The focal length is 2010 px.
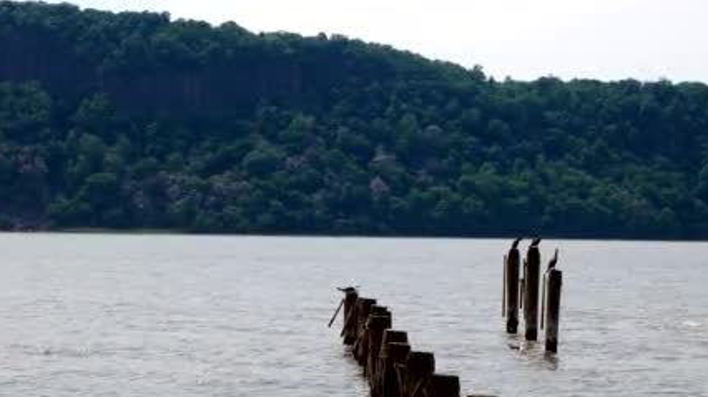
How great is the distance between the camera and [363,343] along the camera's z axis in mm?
41829

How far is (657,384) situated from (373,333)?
11623 millimetres

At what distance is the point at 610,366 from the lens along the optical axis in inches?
1900

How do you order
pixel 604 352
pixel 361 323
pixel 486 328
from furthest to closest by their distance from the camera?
pixel 486 328
pixel 604 352
pixel 361 323

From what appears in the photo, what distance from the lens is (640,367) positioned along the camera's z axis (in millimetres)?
47884

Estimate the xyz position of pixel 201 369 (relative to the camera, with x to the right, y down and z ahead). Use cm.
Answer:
(-338, 380, 4469)

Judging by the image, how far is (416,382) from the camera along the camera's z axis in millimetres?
23951

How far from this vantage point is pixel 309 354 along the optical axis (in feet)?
163

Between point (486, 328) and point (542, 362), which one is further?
point (486, 328)

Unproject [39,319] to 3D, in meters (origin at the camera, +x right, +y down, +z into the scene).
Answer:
(-10.06, 3.88, 64.36)

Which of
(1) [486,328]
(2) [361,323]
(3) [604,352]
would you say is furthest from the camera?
(1) [486,328]

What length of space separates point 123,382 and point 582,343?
1863cm

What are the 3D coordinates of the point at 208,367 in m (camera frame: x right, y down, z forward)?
(-3.26, 3.81, 45.15)

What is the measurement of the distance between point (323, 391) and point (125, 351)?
1142 cm

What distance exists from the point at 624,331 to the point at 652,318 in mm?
9513

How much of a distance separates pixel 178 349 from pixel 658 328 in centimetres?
2061

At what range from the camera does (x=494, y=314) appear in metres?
71.2

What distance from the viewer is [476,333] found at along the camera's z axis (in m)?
60.0

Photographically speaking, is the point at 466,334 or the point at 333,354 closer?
the point at 333,354

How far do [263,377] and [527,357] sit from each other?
8089mm

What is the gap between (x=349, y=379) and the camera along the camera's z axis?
41963 mm

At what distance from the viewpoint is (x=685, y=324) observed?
68.1 meters

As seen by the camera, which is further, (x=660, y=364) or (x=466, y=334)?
(x=466, y=334)
